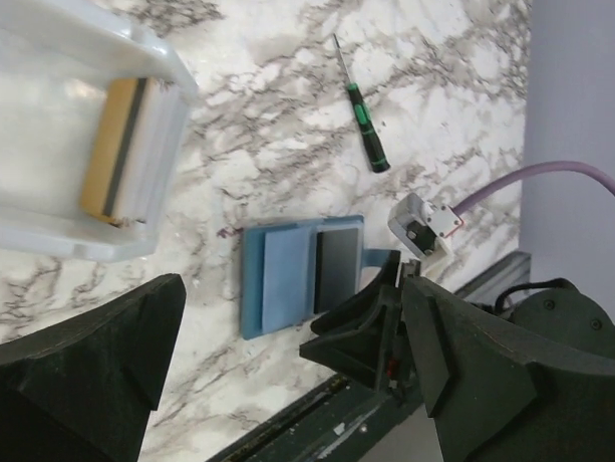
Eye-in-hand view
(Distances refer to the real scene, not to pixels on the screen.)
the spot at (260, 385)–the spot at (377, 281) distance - 160 millimetres
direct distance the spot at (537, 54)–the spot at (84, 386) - 774 millimetres
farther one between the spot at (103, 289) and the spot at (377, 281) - the spot at (377, 281)
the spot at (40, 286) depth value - 257 millimetres
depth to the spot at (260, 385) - 393 millimetres
